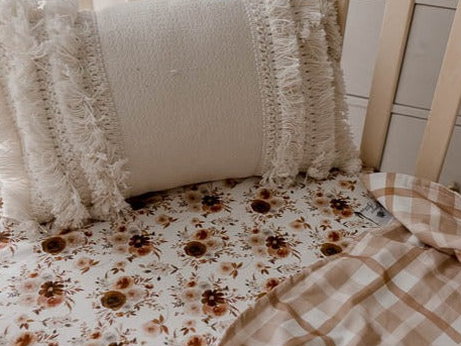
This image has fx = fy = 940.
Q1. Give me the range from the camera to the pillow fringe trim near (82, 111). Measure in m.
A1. 1.2m

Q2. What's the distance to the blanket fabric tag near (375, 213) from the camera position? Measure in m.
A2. 1.4m

